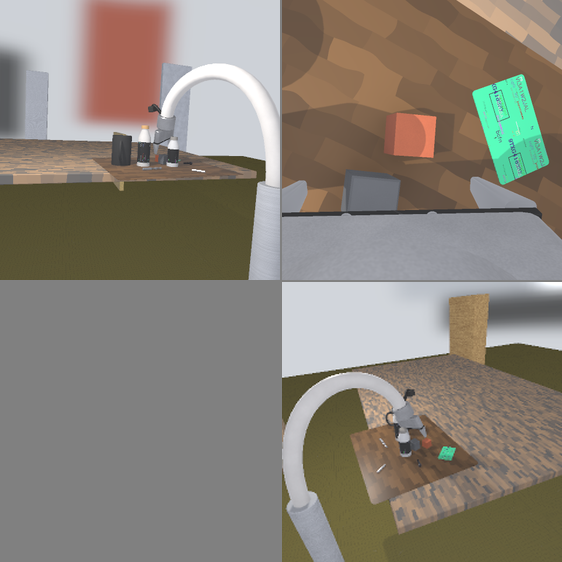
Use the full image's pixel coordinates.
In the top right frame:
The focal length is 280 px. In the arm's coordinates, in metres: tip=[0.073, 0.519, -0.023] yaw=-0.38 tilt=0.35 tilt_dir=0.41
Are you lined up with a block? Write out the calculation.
Block: pixel (369, 191)
Going straight down, the gripper lands at: (381, 181)
Offset right in the picture ≈ -0.008 m
Offset up in the picture ≈ -0.006 m
Picture right, in the arm's axes = (cos(yaw), sin(yaw)) = (cos(-0.38), sin(-0.38)) = (0.929, -0.371)
Picture up, in the arm's axes = (-sin(yaw), cos(yaw)) = (0.371, 0.929)
Move = offset right × picture right + offset up × picture up = -0.008 × (0.929, -0.371) + (-0.006) × (0.371, 0.929) = (-0.010, -0.003) m
New position = tip + move = (0.073, 0.519) + (-0.010, -0.003) = (0.063, 0.516) m
Distance to move = √((-0.010)² + (-0.003)²) = 0.010 m
Lined up (within 0.02 m)? 0.010 < 0.02, so yes
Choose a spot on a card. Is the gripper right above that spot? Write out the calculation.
Card: pixel (511, 128)
Going straight down, the gripper lands at: (381, 181)
Offset right in the picture ≈ 0.126 m
Offset up in the picture ≈ 0.033 m
Picture right, in the arm's axes = (cos(yaw), sin(yaw)) = (cos(-0.38), sin(-0.38)) = (0.929, -0.371)
Picture up, in the arm's axes = (-sin(yaw), cos(yaw)) = (0.371, 0.929)
Move = offset right × picture right + offset up × picture up = 0.126 × (0.929, -0.371) + 0.033 × (0.371, 0.929) = (0.129, -0.016) m
New position = tip + move = (0.073, 0.519) + (0.129, -0.016) = (0.202, 0.503) m
Distance to move = √(0.129² + (-0.016)²) = 0.130 m
Lined up (within 0.02 m)? 0.130 ≥ 0.02, so no
